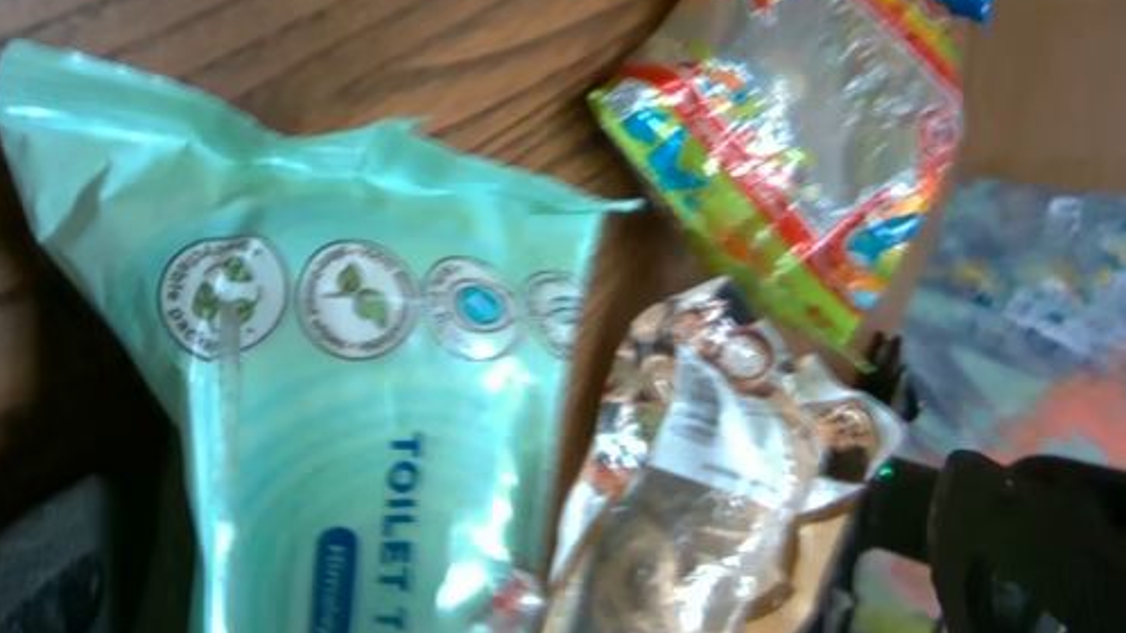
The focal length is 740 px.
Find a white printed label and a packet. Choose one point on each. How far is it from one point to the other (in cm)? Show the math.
White printed label: at (722, 432), depth ≈ 22.7 cm
Packet: at (778, 111), depth ≈ 20.7 cm
Gap in the image plane ≈ 9.7 cm
Depth gap = 22.7 - 20.7 = 2.0 cm
Distance = √(gap in the image plane² + depth gap²) = √(9.7² + 2.0²) = 9.9 cm
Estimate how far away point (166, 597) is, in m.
0.084
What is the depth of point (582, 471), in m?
0.212
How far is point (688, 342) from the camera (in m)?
0.230
